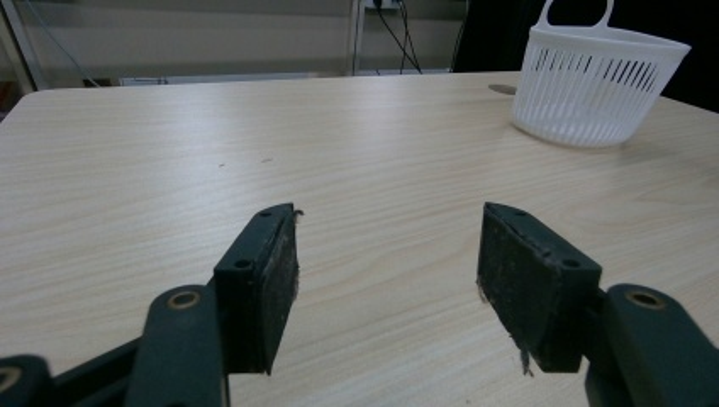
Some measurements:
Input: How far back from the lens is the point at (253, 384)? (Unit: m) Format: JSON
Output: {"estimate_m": 0.142}
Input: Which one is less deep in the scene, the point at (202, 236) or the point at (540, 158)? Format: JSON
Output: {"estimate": "point at (202, 236)"}
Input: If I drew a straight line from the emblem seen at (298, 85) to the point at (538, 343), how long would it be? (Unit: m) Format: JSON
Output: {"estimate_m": null}
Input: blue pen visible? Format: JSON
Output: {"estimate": false}
